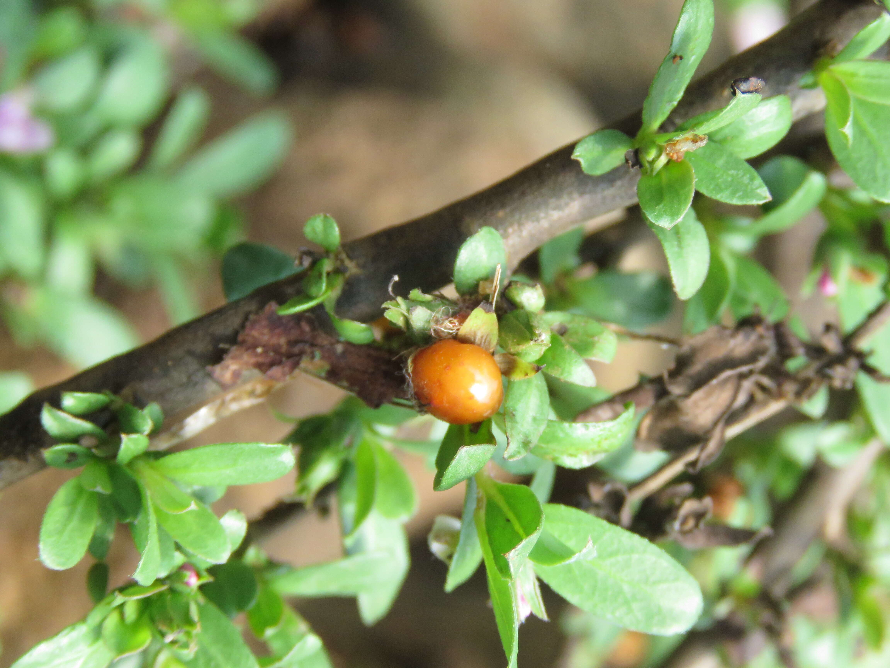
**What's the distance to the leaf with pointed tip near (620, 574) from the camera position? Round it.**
roughly 8 centimetres

